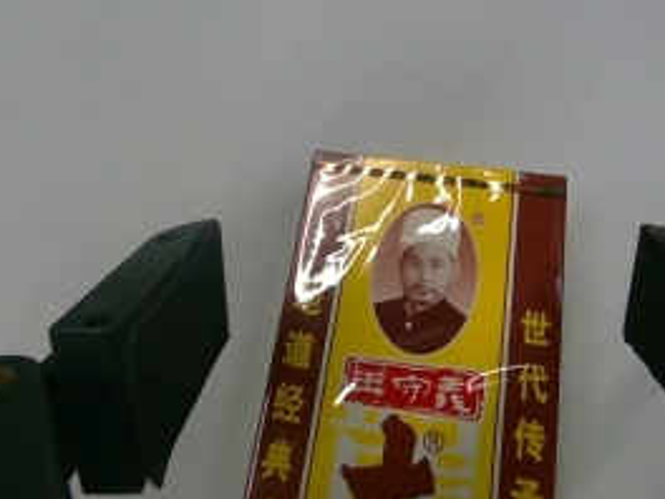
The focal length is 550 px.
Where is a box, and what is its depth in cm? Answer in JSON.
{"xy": [406, 429], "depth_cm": 10.6}
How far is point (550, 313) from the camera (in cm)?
11.2
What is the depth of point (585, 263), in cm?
13.9
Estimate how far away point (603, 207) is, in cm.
14.3
